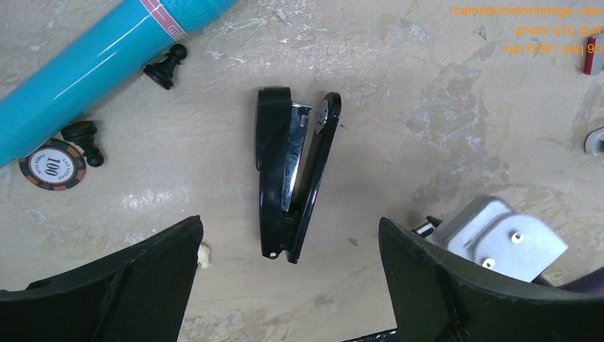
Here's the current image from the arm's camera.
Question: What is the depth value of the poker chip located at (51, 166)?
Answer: 22.3 cm

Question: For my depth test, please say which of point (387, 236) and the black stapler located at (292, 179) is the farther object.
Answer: The black stapler located at (292, 179)

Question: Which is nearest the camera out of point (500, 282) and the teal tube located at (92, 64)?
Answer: Point (500, 282)

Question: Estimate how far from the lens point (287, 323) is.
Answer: 33.9 cm

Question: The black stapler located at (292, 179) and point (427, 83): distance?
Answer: 15.8 cm

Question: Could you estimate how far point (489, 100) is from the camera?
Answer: 31.2 cm

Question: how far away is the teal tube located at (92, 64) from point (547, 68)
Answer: 40.9 cm

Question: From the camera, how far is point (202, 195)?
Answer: 26.5 cm

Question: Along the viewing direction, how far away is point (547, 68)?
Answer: 31.8 cm

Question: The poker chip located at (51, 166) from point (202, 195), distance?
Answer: 10.9 cm

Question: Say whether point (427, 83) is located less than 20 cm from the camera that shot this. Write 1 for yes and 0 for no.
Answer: 0

